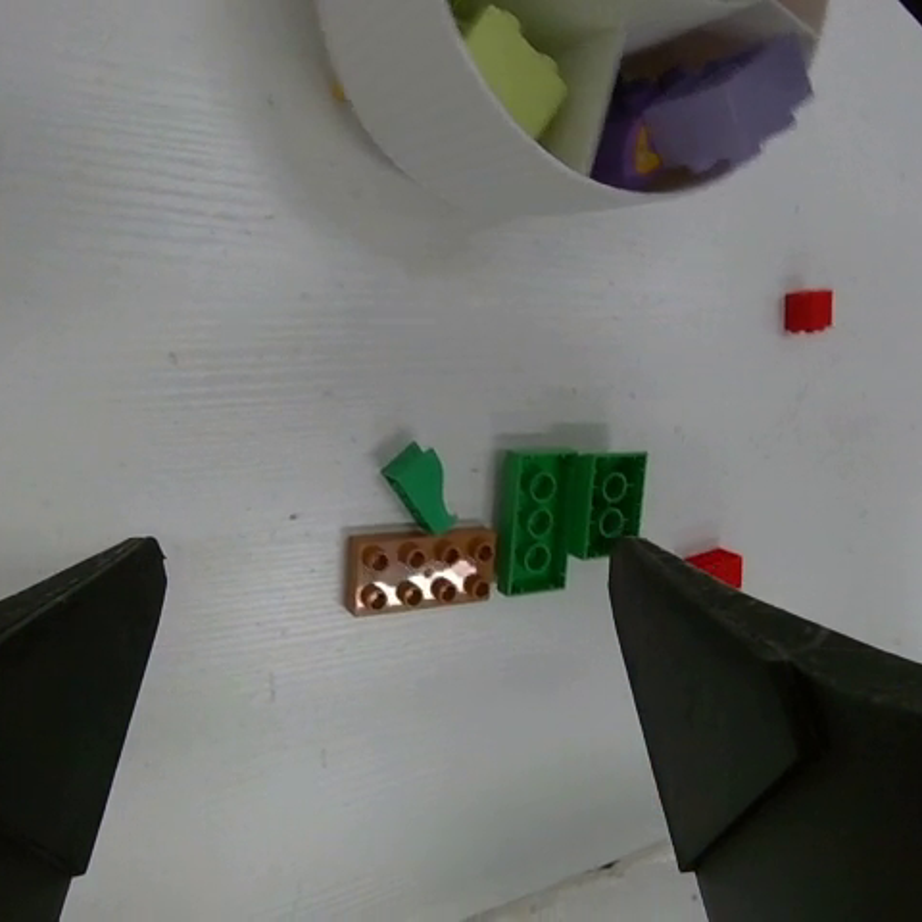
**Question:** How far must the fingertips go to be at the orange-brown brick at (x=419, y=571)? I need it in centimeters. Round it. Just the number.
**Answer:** 16

